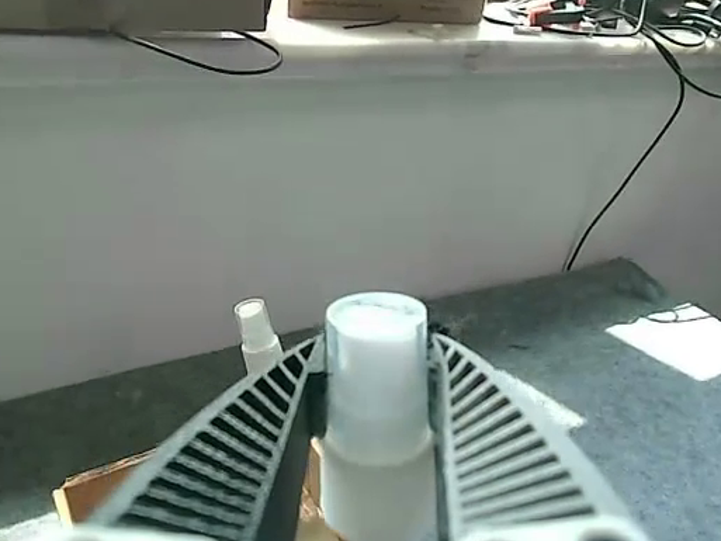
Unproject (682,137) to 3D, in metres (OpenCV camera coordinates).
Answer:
(0.373, -0.155, 0.738)

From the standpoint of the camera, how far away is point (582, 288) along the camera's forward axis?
0.710 meters

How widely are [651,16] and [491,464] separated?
68.3 centimetres

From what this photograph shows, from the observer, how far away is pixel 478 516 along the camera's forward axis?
0.086 meters

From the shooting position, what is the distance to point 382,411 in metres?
0.128

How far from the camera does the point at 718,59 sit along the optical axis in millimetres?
658

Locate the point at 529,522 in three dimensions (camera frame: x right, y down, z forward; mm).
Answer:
(22, 33, 83)

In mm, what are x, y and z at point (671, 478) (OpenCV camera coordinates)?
(228, 153, 472)

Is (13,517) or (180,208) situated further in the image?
(180,208)

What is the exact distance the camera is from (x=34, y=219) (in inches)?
16.75

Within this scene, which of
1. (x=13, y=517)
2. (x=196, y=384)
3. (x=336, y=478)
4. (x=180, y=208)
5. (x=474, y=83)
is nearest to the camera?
(x=336, y=478)

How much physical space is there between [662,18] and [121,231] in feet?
1.890

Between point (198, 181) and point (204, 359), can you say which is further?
point (204, 359)

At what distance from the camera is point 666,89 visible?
68.4 cm

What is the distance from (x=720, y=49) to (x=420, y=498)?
68.3 centimetres

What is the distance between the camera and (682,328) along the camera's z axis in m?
0.660

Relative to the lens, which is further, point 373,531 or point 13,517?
point 13,517

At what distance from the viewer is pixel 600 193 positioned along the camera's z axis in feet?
2.336

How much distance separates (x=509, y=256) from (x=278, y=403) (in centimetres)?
59.9

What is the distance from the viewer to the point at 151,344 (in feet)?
1.690

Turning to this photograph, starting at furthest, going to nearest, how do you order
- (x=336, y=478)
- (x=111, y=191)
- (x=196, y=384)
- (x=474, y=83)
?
(x=474, y=83) → (x=196, y=384) → (x=111, y=191) → (x=336, y=478)

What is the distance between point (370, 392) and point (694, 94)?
0.722 meters
